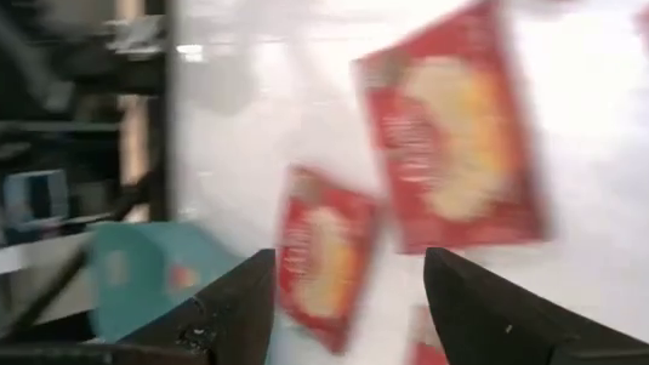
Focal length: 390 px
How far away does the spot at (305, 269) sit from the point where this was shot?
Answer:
39 centimeters
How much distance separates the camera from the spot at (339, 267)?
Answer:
35 centimeters
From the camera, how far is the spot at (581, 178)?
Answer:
23 centimeters
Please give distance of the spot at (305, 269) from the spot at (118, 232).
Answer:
30 centimeters
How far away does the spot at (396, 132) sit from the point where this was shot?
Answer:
30 centimeters
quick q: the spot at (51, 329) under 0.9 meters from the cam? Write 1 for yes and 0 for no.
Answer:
1
